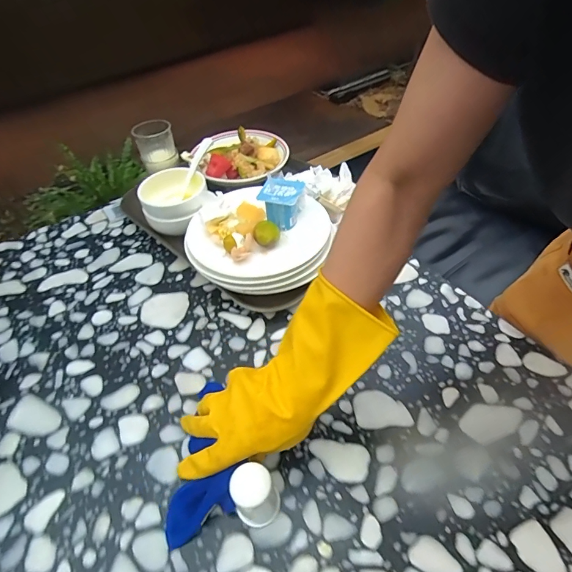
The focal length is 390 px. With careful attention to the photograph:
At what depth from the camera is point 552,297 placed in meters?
0.488

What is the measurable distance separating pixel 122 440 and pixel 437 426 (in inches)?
14.48

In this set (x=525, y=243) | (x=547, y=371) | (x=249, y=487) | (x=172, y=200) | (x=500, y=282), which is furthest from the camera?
(x=525, y=243)

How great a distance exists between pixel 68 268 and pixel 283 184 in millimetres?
397

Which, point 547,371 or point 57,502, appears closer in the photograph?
point 57,502

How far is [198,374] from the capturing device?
20.14 inches

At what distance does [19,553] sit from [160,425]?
0.566 ft

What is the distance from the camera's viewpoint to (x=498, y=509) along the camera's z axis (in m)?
0.396

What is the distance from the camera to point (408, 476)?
0.418m

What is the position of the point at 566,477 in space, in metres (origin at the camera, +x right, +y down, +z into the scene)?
(0.292, 0.200, 0.412)

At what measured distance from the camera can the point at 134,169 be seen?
1713 millimetres

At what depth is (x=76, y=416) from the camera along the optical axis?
0.475 metres

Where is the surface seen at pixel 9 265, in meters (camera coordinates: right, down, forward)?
(-0.488, -0.037, 0.670)

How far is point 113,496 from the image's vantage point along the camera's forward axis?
41.3 cm

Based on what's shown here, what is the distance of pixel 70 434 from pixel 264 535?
25.9 centimetres

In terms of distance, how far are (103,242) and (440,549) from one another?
667mm

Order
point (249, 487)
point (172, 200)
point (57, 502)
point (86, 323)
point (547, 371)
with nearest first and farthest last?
point (249, 487) → point (57, 502) → point (547, 371) → point (86, 323) → point (172, 200)

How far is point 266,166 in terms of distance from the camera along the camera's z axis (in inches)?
29.17

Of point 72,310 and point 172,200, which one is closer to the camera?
point 72,310

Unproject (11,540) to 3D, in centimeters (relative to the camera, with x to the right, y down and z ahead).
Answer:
(-28.0, 25.9, 38.7)

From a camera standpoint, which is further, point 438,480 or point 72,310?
point 72,310

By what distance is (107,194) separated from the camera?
163.6 centimetres

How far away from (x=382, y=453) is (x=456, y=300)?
0.859 ft
